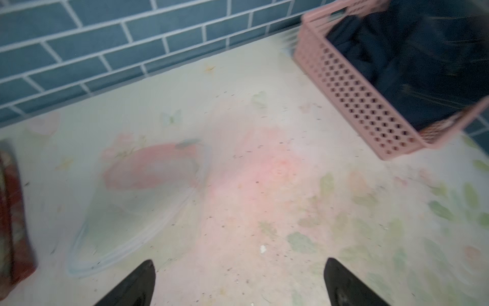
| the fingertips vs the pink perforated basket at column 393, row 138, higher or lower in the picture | lower |
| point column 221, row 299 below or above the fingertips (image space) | below |
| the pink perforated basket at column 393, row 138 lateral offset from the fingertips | 11.2 inches to the right |
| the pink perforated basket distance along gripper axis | 9.2 inches |
